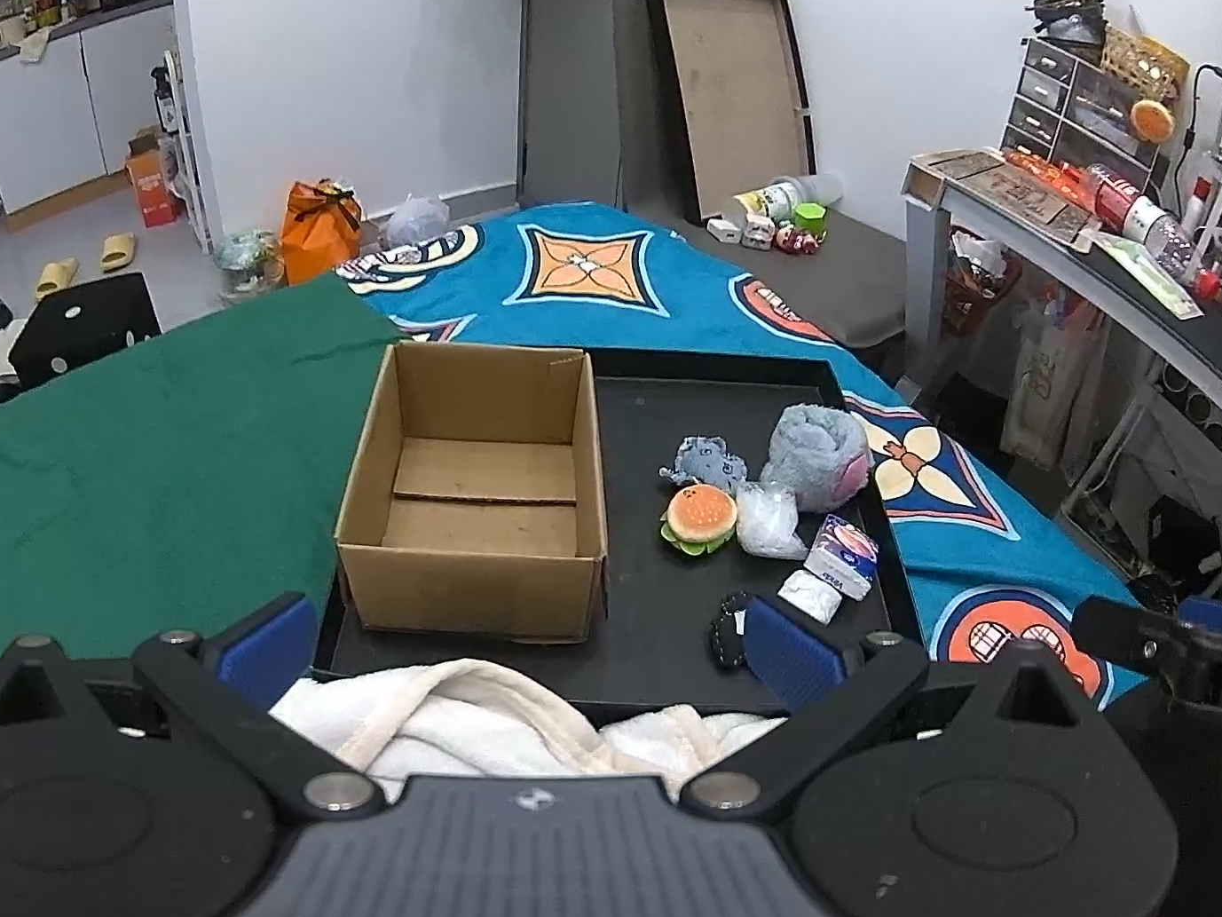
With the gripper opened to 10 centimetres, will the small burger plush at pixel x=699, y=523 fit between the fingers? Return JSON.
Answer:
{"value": true}
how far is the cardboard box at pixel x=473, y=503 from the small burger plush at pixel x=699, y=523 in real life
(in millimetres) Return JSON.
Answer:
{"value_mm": 169}
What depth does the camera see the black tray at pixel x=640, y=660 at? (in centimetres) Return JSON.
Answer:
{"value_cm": 41.3}
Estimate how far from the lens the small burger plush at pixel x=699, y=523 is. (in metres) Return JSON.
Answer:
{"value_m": 0.462}
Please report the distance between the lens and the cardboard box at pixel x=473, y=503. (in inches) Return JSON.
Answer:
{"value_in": 19.5}
